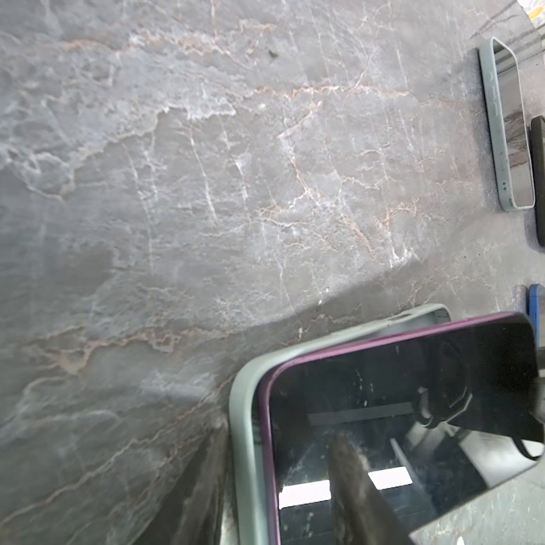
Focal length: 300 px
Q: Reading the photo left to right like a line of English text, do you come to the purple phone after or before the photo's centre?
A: After.
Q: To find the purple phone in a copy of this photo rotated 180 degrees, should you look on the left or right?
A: Left.
